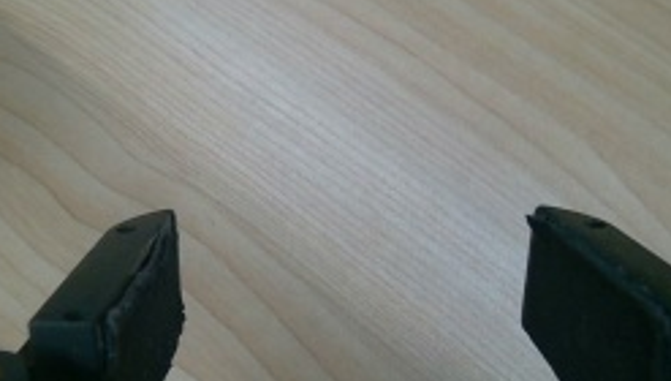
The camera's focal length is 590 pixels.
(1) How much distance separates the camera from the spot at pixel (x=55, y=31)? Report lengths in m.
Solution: About 0.214 metres from the camera.
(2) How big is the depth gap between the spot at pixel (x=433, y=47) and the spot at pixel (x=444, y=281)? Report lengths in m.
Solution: The spot at pixel (x=433, y=47) is farther by 0.035 metres.
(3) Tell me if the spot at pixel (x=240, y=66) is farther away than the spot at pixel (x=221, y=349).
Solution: Yes
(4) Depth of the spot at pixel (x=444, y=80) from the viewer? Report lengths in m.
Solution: Close to 0.204 metres.
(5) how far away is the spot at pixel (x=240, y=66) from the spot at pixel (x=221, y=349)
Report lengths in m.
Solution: About 0.098 metres.
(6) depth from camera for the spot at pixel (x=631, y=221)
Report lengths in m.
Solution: Approximately 0.184 metres.
